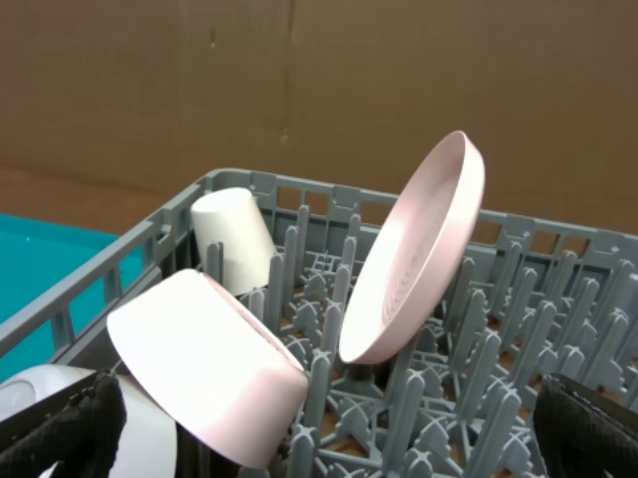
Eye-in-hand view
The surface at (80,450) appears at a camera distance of 8.2 centimetres.
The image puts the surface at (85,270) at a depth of 27.4 centimetres.
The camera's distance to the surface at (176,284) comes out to 22.0 centimetres.
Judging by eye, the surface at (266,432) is 20.7 centimetres from the camera.
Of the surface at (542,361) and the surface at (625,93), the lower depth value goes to the surface at (542,361).
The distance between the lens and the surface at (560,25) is 47.9 centimetres.
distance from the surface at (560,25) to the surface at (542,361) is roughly 37.6 centimetres
